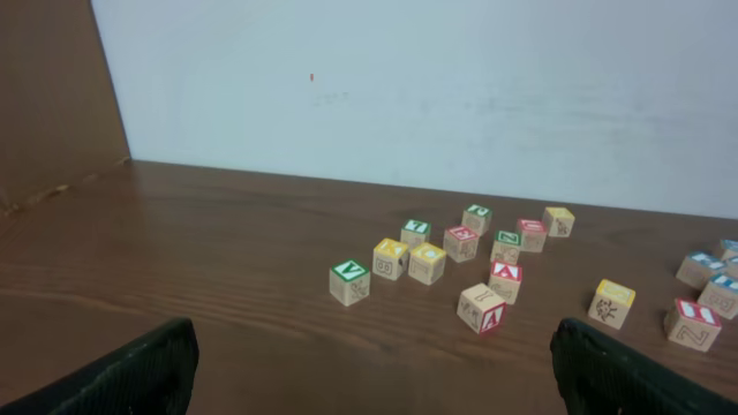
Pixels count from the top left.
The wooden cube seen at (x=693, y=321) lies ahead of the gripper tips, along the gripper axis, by 182 mm.
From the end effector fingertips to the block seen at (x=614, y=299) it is 348 mm.
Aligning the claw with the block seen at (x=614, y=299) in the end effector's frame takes 229 mm right and 160 mm down.
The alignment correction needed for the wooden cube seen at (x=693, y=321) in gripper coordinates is 286 mm right and 164 mm down.
